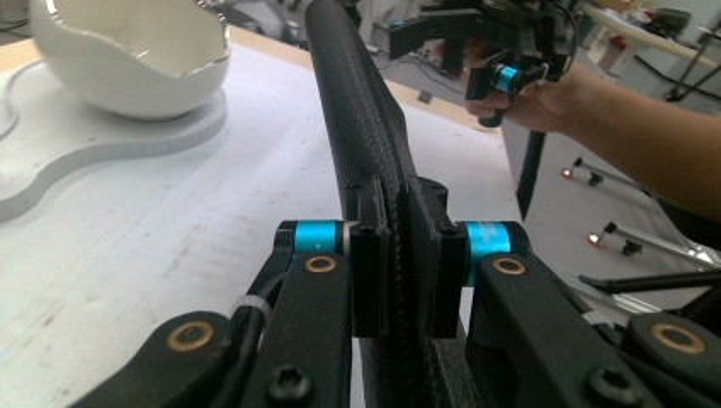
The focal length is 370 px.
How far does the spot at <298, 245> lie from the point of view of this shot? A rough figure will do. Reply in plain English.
89 mm, roughly.

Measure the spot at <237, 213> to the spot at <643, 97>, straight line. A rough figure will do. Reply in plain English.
They're about 380 mm apart.

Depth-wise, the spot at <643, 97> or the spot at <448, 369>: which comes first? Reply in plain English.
Closer: the spot at <448, 369>

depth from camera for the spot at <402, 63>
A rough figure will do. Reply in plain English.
It's 2698 mm away.

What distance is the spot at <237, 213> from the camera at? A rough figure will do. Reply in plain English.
Maybe 280 mm.

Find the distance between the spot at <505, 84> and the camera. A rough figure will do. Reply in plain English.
It's about 236 mm away.

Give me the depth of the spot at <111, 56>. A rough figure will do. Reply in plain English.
About 250 mm.

